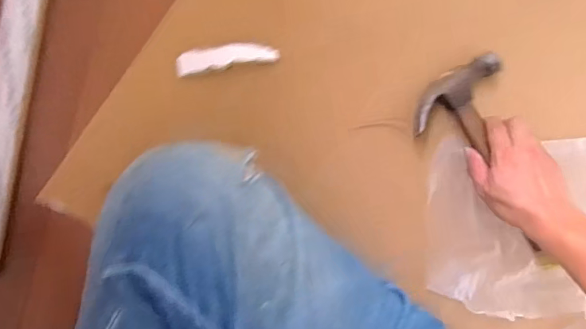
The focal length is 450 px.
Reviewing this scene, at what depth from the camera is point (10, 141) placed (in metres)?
0.547

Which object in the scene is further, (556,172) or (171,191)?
(556,172)

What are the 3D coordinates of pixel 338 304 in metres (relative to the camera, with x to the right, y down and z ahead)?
(0.044, 0.134, 0.431)

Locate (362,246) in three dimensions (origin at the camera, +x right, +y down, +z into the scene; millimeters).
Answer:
(98, 116, 637)

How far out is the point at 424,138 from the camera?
628mm

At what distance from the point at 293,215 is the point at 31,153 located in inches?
13.68

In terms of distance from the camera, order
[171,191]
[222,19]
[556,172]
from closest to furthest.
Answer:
[171,191]
[556,172]
[222,19]

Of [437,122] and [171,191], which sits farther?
[437,122]

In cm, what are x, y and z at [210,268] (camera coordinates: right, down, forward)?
(-7.4, 9.3, 40.2)

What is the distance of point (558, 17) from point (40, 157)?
0.710 metres

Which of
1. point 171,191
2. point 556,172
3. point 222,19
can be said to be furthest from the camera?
point 222,19

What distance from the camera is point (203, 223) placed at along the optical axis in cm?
39.8

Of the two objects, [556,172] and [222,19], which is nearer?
[556,172]

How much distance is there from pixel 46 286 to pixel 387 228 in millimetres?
461

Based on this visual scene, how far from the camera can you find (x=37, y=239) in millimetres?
565

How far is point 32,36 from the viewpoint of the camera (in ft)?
1.815

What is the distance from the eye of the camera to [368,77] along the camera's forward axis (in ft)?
2.129

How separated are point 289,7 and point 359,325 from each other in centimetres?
43.1

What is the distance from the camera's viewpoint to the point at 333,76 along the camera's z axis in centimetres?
65.1

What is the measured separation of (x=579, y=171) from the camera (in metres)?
0.667

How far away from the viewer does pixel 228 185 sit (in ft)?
1.348

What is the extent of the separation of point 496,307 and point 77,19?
683mm

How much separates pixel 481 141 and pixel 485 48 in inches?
5.45
